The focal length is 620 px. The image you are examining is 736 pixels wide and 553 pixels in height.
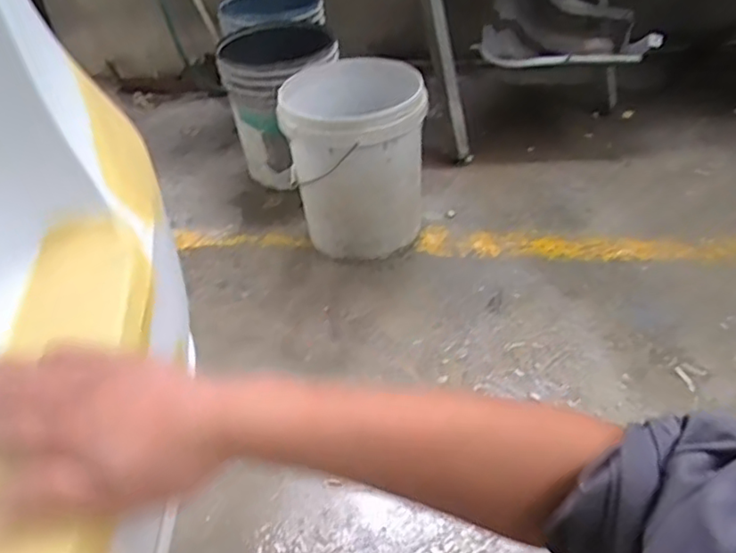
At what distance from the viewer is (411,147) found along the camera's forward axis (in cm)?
132.2

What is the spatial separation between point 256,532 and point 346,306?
53.5 centimetres

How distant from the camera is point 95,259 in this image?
0.47 meters

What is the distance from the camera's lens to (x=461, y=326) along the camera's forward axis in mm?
1280

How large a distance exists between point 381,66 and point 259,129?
1.339 ft

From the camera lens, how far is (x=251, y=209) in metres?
1.72

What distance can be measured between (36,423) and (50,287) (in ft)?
0.46

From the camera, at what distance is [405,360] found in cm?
121.9

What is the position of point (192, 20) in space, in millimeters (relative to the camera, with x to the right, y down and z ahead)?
(-626, -912, 2199)

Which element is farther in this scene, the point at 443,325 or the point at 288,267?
the point at 288,267

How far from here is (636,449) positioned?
0.32m

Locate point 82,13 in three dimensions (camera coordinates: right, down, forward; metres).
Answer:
(-1.041, -0.957, 2.253)

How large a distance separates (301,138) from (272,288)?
13.71 inches

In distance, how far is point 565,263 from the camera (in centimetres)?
141.3

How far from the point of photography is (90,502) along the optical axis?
311 millimetres

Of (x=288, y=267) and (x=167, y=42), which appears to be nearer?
(x=288, y=267)

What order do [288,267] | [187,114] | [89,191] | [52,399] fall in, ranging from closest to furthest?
[52,399] → [89,191] → [288,267] → [187,114]

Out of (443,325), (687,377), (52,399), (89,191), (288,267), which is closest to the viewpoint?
(52,399)

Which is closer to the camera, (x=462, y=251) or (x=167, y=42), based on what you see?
(x=462, y=251)

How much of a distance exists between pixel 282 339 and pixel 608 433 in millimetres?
990

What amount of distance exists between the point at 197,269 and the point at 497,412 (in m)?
1.29

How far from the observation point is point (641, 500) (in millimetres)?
311

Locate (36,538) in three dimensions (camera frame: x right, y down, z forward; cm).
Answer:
(-16.2, 12.7, 30.1)
